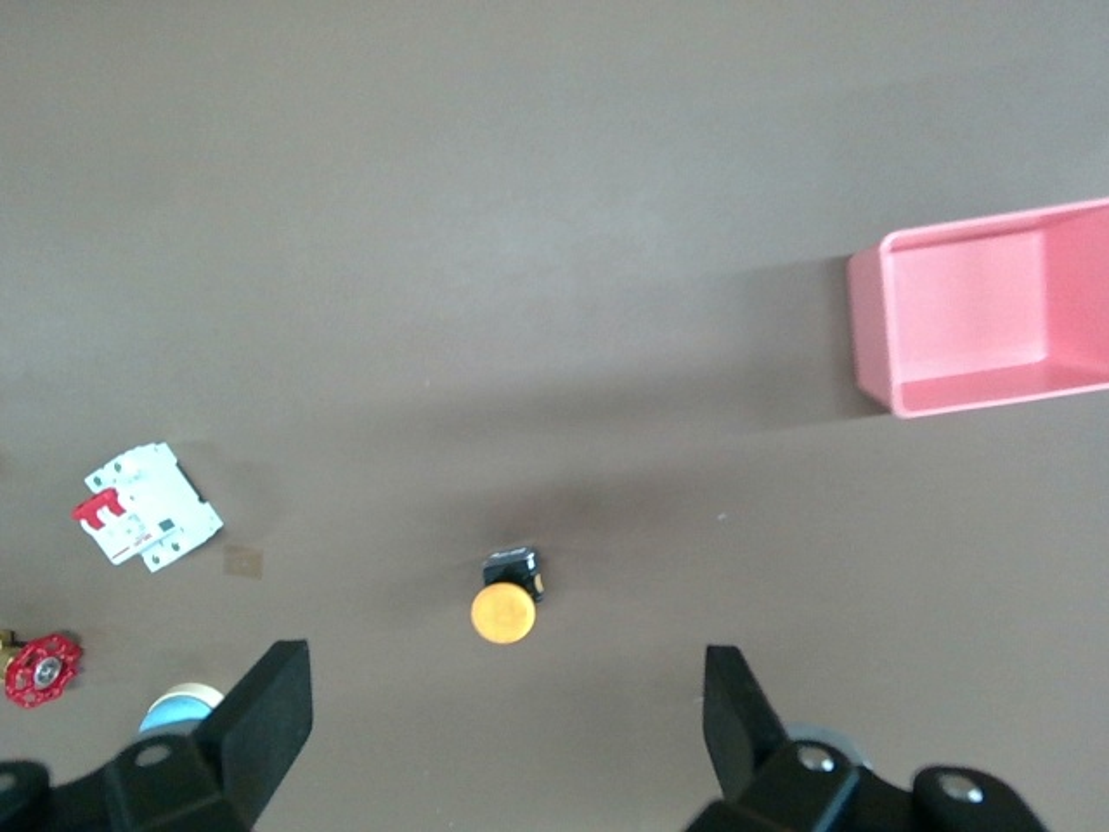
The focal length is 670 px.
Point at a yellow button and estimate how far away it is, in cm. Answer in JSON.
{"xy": [503, 614], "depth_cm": 41.1}
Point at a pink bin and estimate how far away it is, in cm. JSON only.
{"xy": [976, 312], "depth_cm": 45.3}
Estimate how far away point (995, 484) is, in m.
0.472
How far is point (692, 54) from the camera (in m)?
0.436
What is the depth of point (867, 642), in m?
0.492
